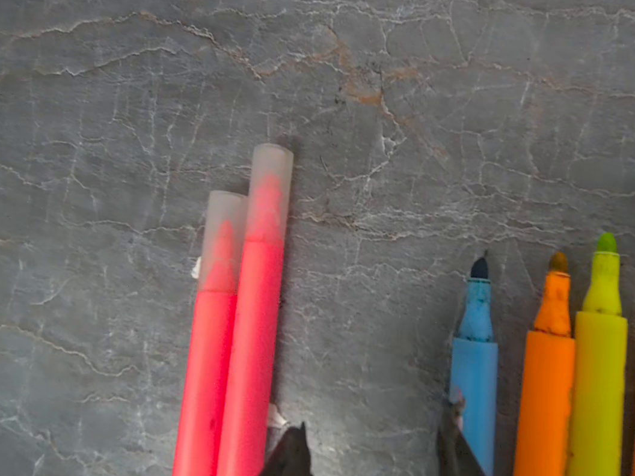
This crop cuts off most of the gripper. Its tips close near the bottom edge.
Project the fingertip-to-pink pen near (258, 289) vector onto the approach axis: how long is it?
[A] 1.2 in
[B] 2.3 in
[B] 2.3 in
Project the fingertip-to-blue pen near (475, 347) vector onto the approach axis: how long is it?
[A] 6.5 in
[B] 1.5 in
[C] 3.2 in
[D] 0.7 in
[B] 1.5 in
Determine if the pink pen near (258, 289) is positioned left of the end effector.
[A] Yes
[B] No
[A] Yes
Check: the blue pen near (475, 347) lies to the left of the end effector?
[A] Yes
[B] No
[B] No
